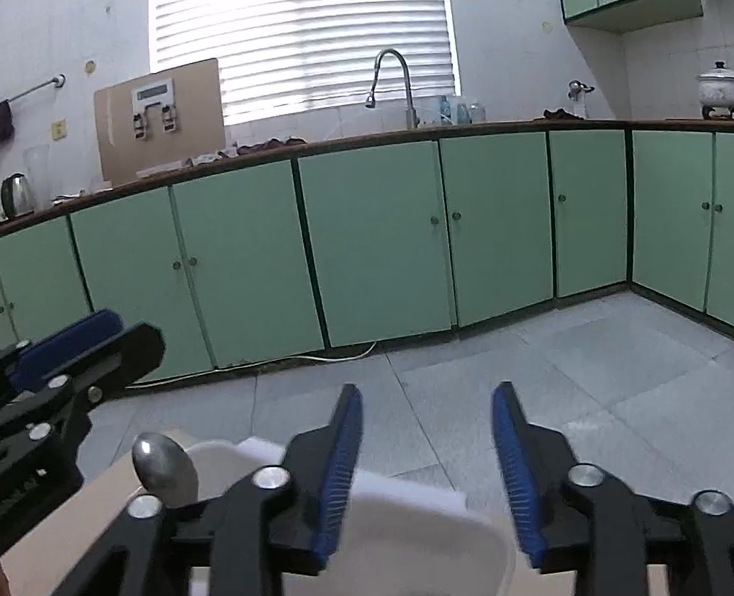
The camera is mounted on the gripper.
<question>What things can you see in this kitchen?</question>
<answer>I can see green cupboards, a long countertop, a curved faucet, a window with blinds, a kettle, a lidded pot, a metal spoon, a white container and black gripper parts.</answer>
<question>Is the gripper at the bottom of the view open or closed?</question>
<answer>The gripper is open, with a gap between its two fingers.</answer>
<question>I need the actual distance from the point at (251, 122) to the metal spoon at (166, 466), not the on-screen one. (in m) Return JSON.</question>
<answer>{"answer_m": 1.90}</answer>
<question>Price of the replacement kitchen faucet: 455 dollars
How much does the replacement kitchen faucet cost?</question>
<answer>The replacement kitchen faucet costs 455 dollars.</answer>
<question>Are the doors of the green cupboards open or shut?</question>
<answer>The green cupboard doors are shut.</answer>
